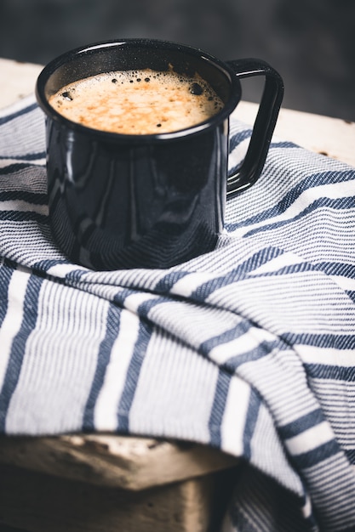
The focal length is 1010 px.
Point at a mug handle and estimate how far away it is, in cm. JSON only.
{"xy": [260, 123], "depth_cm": 44.3}
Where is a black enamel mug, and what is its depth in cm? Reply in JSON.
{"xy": [148, 168], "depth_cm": 39.0}
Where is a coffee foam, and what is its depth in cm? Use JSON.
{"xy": [138, 101], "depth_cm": 43.1}
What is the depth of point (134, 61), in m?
0.446
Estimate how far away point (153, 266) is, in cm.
42.7
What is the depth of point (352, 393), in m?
0.423
